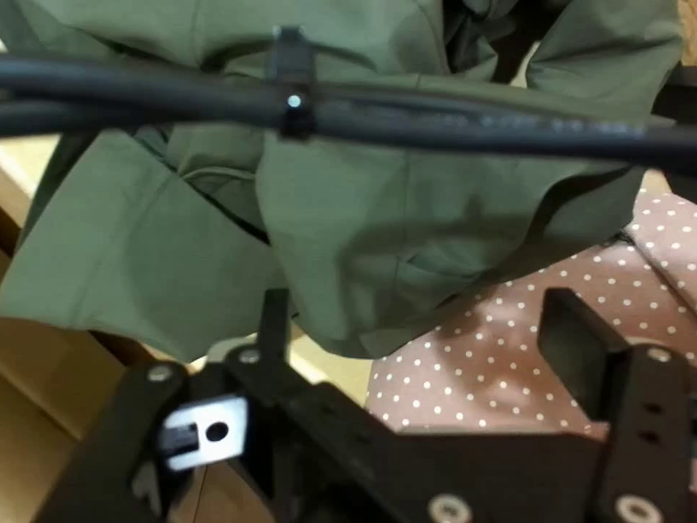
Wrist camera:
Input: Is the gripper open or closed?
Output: The gripper is open, with its two black fingers held apart.
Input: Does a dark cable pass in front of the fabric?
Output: Yes, a dark cable runs across the view in front of the fabric.
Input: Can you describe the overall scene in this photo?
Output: A black gripper with metal screws reaches in from the bottom of the view, and dark cables cross near the top. Beyond them are a crumpled green fabric item and a pinkish-brown fabric item with white polka dots. Tan, cardboard-like surfaces show at the left.
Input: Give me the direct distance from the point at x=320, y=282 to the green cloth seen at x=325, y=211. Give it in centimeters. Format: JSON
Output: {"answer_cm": 3.6}
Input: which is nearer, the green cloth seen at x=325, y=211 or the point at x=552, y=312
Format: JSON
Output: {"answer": "point at x=552, y=312"}
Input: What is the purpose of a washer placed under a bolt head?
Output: A washer spreads the bolt's clamping load over a wider area and helps protect the surface.
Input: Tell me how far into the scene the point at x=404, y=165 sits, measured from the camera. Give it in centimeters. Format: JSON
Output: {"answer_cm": 23.3}
